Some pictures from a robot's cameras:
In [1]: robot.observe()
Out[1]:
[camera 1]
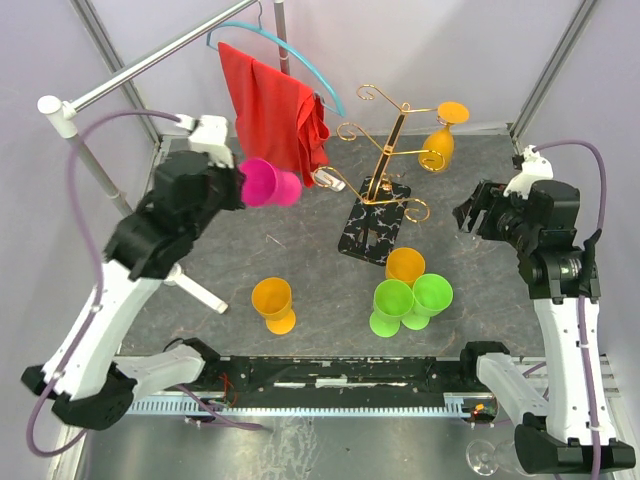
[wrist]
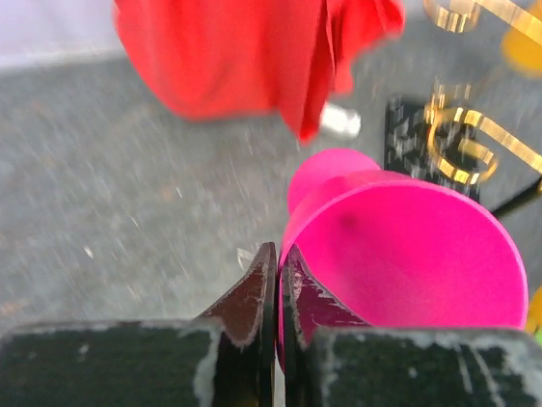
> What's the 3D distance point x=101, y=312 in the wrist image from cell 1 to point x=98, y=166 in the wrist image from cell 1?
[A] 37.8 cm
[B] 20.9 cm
B
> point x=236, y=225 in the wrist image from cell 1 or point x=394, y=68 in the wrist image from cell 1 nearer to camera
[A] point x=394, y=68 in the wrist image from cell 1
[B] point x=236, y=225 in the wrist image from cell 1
B
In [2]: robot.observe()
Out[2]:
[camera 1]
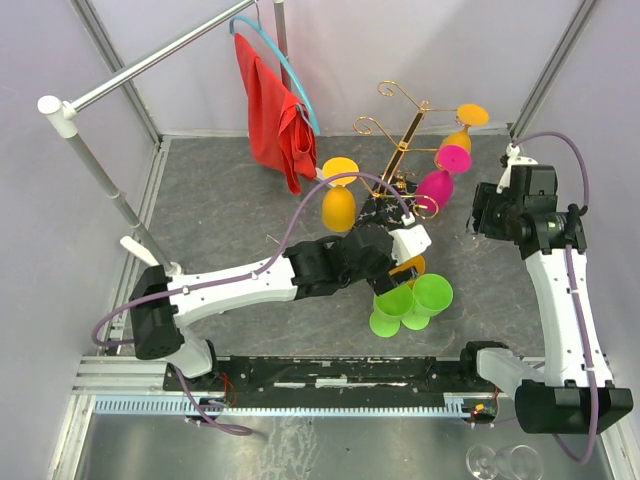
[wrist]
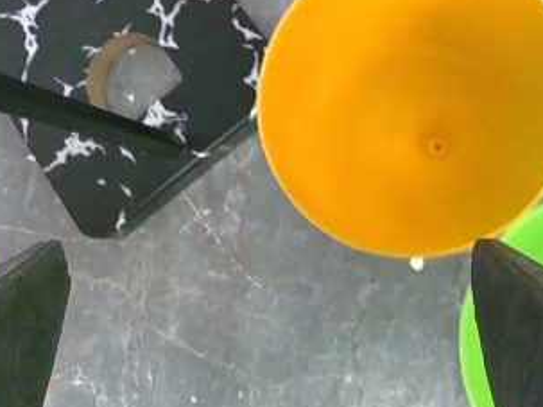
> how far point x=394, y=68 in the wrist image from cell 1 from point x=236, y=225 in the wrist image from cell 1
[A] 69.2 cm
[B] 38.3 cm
B
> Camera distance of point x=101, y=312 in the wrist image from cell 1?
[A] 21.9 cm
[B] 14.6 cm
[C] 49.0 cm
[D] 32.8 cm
C
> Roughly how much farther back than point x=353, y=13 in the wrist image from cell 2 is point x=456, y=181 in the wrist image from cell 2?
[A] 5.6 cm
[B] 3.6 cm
A
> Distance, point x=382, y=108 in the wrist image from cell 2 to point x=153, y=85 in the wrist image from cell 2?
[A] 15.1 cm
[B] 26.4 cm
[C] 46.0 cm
A
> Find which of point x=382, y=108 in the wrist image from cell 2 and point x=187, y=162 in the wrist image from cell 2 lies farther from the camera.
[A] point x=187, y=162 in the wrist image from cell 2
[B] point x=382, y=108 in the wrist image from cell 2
A
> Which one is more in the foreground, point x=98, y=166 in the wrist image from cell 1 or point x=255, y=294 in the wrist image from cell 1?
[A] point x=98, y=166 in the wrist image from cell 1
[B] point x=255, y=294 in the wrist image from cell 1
B
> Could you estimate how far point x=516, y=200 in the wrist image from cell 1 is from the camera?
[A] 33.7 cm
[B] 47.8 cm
A
